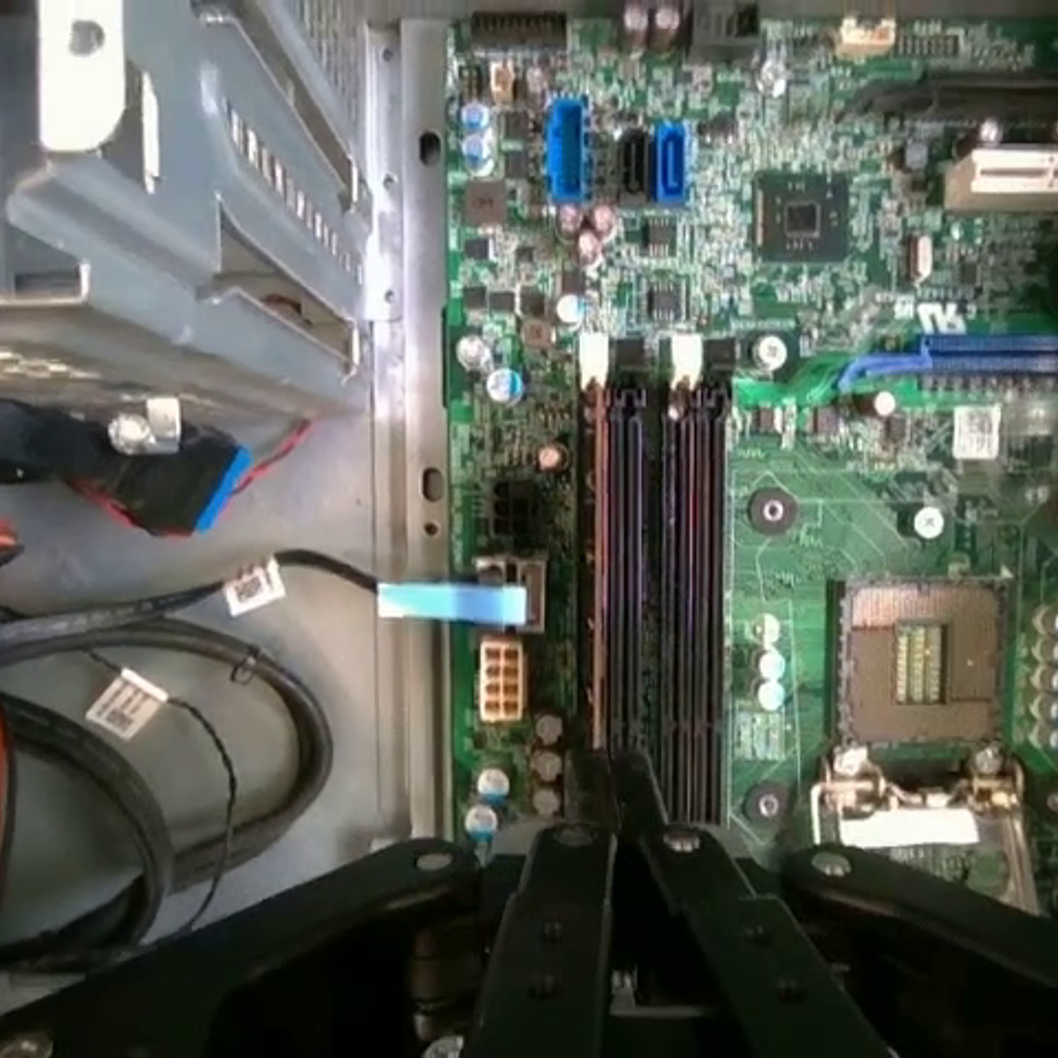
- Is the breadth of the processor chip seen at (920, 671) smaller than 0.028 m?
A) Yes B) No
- B
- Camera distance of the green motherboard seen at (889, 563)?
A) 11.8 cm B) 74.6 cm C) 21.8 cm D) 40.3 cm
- C
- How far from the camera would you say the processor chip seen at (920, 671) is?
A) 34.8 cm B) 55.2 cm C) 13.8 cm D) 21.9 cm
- D
